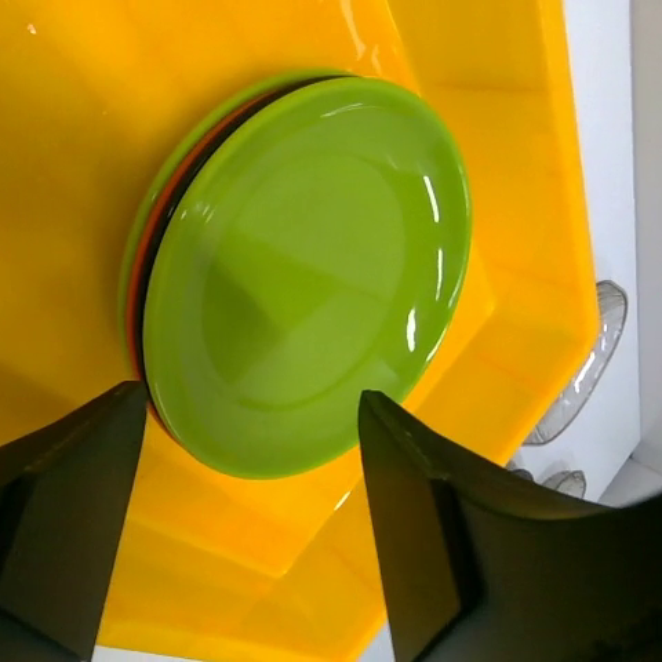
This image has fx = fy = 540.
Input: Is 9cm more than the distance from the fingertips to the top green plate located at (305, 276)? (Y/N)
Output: Y
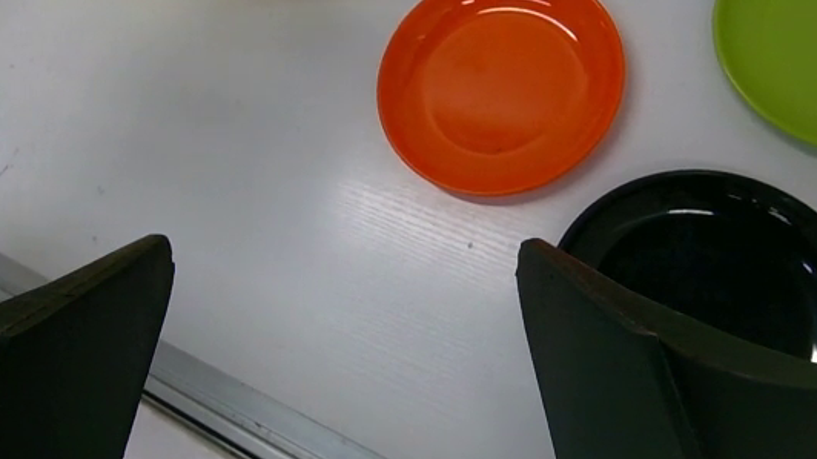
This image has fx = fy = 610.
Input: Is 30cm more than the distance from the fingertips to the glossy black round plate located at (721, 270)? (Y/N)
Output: Y
